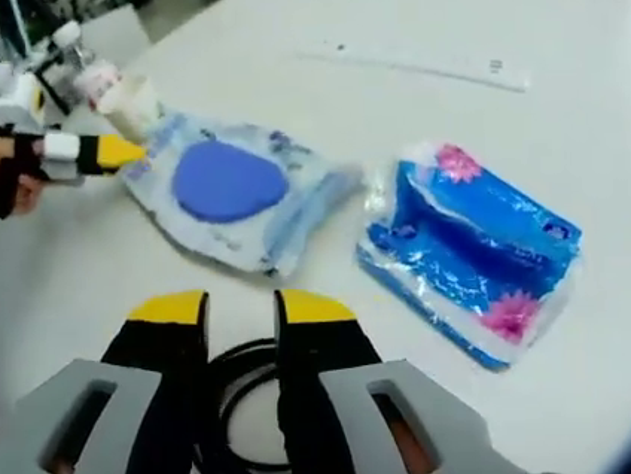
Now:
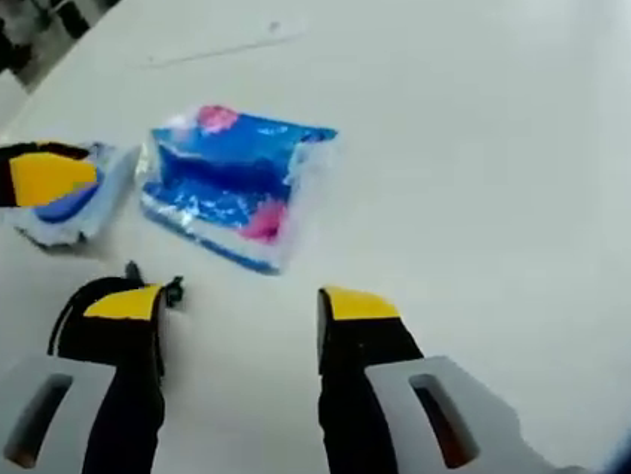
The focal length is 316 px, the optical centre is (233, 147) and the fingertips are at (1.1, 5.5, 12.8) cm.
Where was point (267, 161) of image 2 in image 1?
[545, 257]
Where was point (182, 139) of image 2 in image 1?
[424, 180]
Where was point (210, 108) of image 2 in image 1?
[450, 148]
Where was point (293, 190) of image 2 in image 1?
[550, 290]
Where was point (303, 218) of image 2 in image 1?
[546, 322]
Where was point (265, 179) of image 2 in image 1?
[525, 270]
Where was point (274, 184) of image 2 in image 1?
[532, 277]
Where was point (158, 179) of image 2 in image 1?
[387, 223]
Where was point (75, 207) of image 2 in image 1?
[239, 214]
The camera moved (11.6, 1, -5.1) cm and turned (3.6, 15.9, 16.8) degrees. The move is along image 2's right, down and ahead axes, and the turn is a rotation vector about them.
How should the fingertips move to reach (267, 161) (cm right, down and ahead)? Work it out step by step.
Match in image 1: (545, 257)
Lens distortion: too large to triangulate
Depth by eye ~ 19.1 cm
Right of the camera = (x - centre x) * depth / focal length = (267 - 233) * 19.1 / 316 = 2.1 cm
Down from the camera = (y - centre y) * depth / focal length = (161 - 147) * 19.1 / 316 = 0.8 cm
Offset = (right, down, depth) - fingertips = (2.1, 0.8, 19.1) - (1.1, 5.5, 12.8) = (1.0, -4.7, 6.3) cm
Is that point where the fingertips would close? no
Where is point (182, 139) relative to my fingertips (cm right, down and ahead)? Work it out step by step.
Match in image 1: (424, 180)
Lens distortion: too large to triangulate
Depth by eye ~ 24.3 cm
Right of the camera = (x - centre x) * depth / focal length = (182 - 233) * 24.3 / 316 = -3.9 cm
Down from the camera = (y - centre y) * depth / focal length = (139 - 147) * 24.3 / 316 = -0.6 cm
Offset = (right, down, depth) - fingertips = (-3.9, -0.6, 24.3) - (1.1, 5.5, 12.8) = (-5.0, -6.1, 11.5) cm
Is that point where the fingertips would close? no
